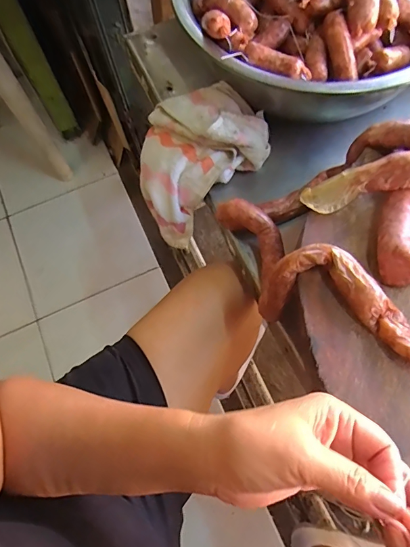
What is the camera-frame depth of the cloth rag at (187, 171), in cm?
54.4
